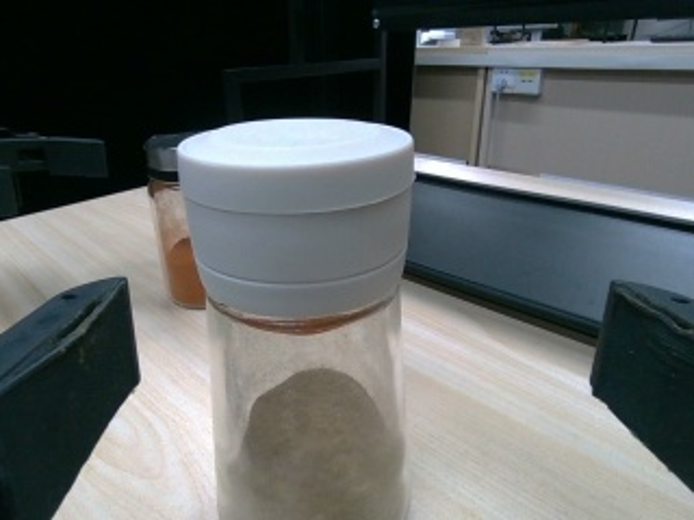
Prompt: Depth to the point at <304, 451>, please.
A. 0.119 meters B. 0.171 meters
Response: A

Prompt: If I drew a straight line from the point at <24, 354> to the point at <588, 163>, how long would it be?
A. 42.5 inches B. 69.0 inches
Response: B

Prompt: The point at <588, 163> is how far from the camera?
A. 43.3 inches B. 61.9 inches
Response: B

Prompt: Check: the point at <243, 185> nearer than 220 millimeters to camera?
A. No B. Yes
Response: B

